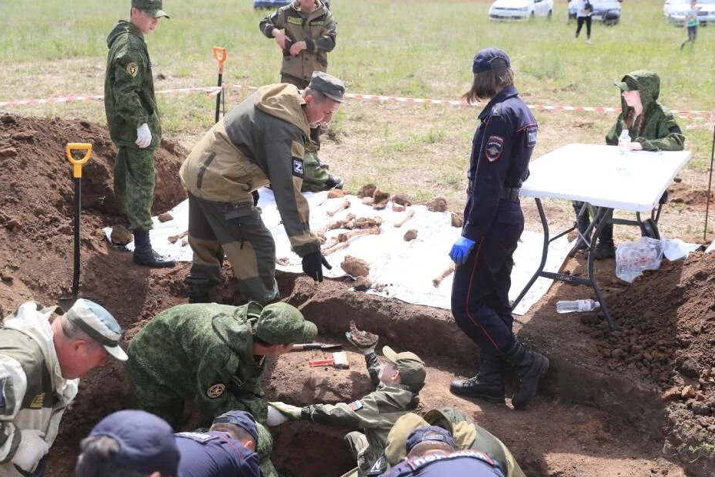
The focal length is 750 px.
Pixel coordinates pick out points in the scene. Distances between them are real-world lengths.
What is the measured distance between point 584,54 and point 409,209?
37.5ft

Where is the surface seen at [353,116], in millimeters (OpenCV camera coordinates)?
(-65, -1870, 11517)

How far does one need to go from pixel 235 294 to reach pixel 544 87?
922 centimetres

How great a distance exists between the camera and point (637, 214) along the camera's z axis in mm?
5938

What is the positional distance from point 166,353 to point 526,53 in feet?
47.4

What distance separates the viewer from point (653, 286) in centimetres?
551

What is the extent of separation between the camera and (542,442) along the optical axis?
15.1 ft

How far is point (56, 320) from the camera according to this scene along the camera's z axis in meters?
3.36

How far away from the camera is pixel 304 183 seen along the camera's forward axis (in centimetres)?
770

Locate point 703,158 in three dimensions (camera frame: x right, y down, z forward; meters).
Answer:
(4.30, -1.00, 9.34)

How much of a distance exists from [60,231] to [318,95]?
283 centimetres

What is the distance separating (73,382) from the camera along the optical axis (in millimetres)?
3585

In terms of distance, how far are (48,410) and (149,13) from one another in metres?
3.38

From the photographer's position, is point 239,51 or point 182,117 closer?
point 182,117

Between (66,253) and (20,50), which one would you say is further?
(20,50)

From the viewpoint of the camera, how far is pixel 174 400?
4.56m

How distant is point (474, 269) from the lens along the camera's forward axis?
462 centimetres

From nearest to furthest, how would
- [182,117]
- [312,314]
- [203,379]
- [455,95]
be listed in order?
[203,379] → [312,314] → [182,117] → [455,95]

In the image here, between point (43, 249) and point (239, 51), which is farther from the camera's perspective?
point (239, 51)

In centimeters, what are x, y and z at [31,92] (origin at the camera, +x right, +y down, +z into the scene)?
(-503, -226, 1155)

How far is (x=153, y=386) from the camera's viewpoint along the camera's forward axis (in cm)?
444

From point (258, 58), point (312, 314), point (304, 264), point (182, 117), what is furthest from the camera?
point (258, 58)

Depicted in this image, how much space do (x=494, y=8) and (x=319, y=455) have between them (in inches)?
860
